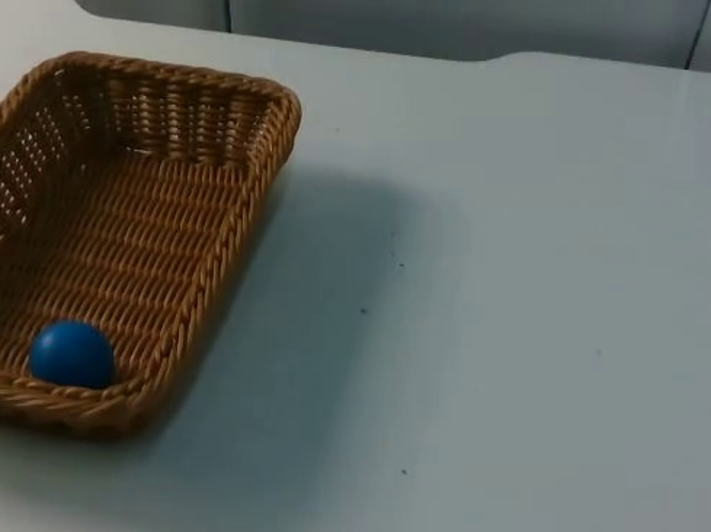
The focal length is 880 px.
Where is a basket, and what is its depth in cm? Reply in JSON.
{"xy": [99, 202], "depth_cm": 61.0}
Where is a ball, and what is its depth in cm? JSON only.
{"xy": [70, 355], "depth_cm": 46.5}
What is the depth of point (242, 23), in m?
0.83
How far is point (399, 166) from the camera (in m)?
0.64
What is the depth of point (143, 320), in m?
0.53
